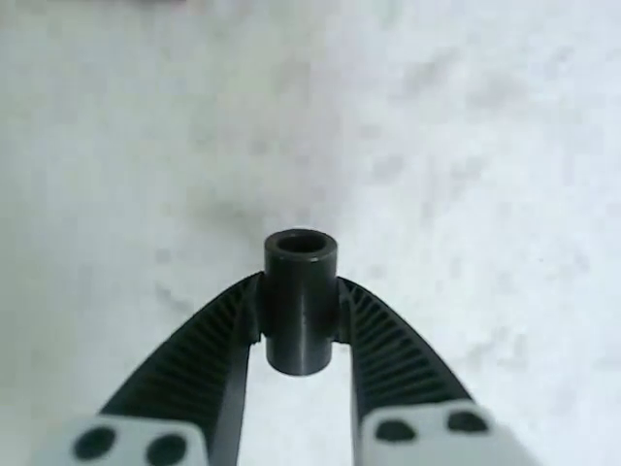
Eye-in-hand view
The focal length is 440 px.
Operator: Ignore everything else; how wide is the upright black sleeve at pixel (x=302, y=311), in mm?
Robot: Just about 24 millimeters.
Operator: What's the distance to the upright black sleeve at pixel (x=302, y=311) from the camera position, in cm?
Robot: Somewhere near 12.1 centimeters.
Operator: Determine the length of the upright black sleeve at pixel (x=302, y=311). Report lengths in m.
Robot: It's 0.043 meters long.
